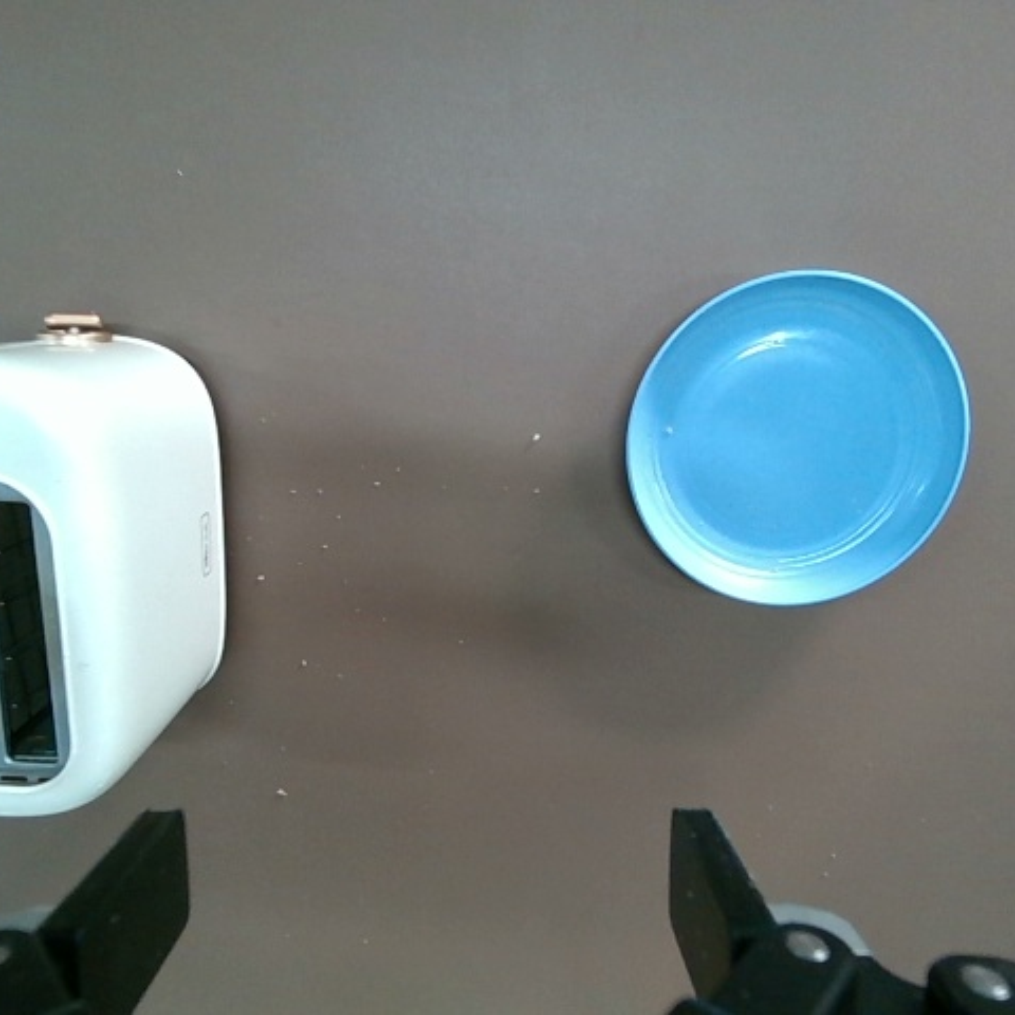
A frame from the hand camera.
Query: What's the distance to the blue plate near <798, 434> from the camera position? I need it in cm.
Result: Roughly 49.4 cm
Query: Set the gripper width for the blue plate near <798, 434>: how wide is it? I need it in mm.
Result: Roughly 195 mm
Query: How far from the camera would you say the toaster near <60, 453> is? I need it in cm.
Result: Roughly 34.9 cm
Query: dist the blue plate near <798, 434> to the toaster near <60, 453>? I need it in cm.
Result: Roughly 40.0 cm
